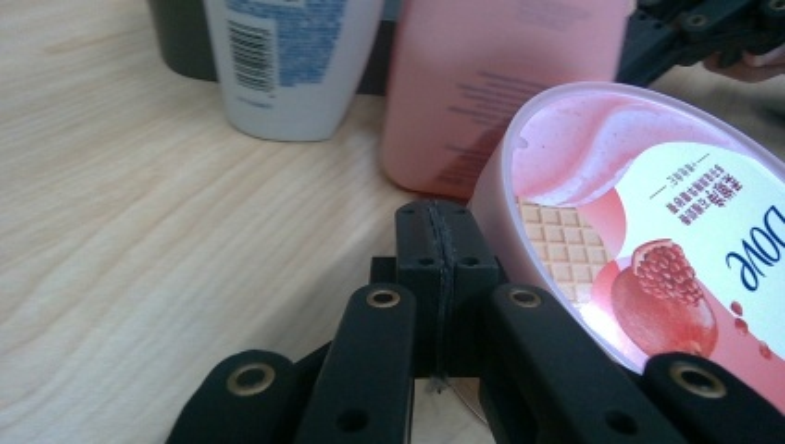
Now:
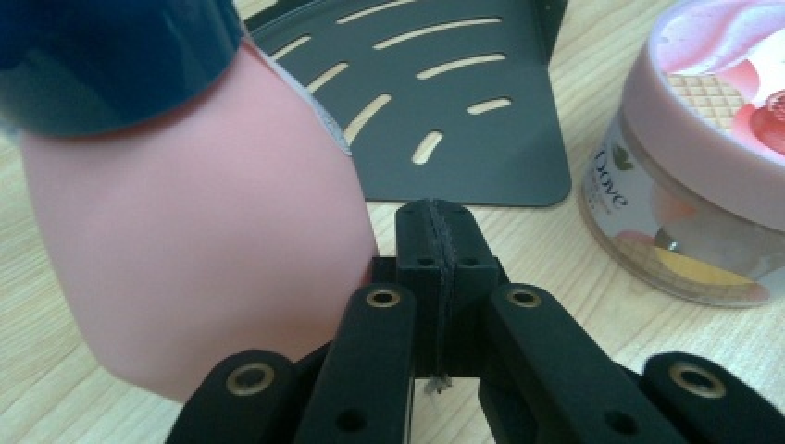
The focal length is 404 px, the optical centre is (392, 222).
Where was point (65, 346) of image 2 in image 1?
[133, 189]
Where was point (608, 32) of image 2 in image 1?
out of view
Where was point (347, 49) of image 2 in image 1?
out of view
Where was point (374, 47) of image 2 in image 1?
out of view
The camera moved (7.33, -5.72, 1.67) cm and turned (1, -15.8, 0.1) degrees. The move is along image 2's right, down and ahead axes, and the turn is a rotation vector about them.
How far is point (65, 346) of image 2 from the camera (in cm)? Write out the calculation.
Same point in image 1: (133, 189)
Lens distortion: small
Corrected for the turn = (133, 189) rotated by (-1, 15.8, -0.1) degrees = (270, 200)
Disparity in x = 270 - 65 = 205 px
Pixels from centre = 270 - 392 = -122 px
Depth = (focal length × move right - pixels from centre × move ahead) / disparity = (404 × 7.33 - (-122) × 1.67) / 205 = (2961.32 - (-203.74)) / 205 = 3165.06 / 205 = 15.4 cm
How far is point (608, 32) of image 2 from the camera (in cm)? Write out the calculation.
Same point in image 1: out of view, so can't triangulate
Depth ≈ 25.8 cm
